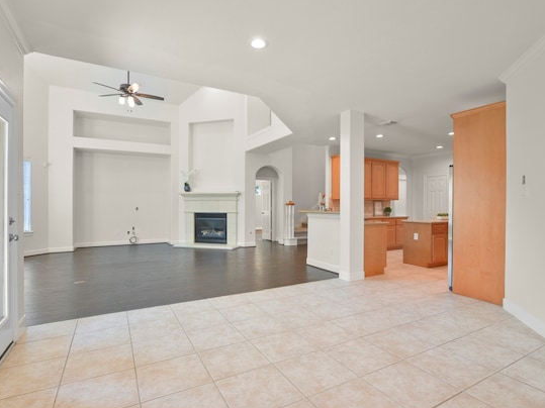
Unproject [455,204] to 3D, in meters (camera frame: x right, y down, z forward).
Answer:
(2.49, 0.01, 3.91)

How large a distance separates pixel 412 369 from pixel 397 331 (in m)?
0.65

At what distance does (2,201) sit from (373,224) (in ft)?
15.4

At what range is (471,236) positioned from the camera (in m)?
3.71

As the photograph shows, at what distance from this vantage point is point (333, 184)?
7676 mm

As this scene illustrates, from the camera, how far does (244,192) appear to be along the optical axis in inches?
332

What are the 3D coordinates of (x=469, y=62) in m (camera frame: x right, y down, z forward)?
(2.04, -1.47, 2.96)

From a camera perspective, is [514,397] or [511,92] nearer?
[514,397]

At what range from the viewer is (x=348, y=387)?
6.15ft

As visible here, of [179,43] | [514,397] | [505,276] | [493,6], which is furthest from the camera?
[505,276]

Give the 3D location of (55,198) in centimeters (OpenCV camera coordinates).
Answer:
(-542, -14, 759)

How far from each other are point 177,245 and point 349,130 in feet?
19.8

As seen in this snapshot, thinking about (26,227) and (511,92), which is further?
(26,227)

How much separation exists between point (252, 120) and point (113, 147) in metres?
3.85

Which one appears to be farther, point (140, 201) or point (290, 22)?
point (140, 201)

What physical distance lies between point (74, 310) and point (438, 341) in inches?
148

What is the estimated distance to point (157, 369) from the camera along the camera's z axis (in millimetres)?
2147

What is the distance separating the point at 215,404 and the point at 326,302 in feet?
6.74

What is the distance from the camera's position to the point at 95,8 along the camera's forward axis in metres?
2.33

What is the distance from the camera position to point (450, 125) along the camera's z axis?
5248 mm

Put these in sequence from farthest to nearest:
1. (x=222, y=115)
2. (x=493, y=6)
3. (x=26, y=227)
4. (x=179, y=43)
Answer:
(x=222, y=115)
(x=26, y=227)
(x=179, y=43)
(x=493, y=6)

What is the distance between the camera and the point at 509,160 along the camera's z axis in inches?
122

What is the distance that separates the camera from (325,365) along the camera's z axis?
7.05 feet
